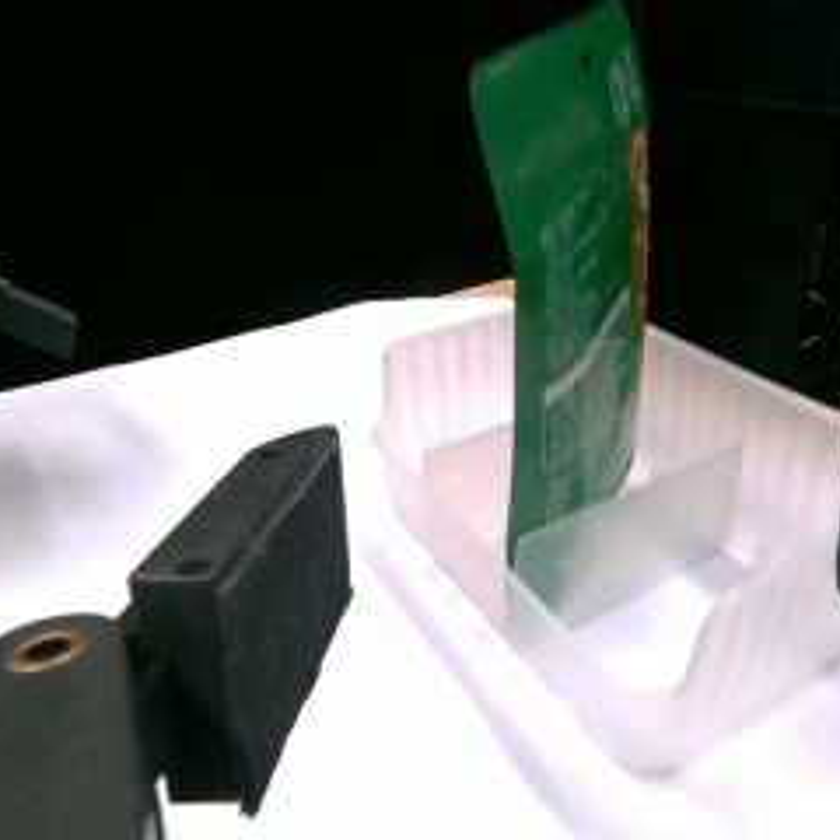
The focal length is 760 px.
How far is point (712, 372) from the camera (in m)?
0.359
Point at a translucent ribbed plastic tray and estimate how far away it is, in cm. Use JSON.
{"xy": [670, 607], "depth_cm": 34.8}
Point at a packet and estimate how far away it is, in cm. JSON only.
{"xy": [561, 106], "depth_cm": 23.6}
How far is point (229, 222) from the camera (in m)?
1.222
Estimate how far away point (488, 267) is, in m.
1.585
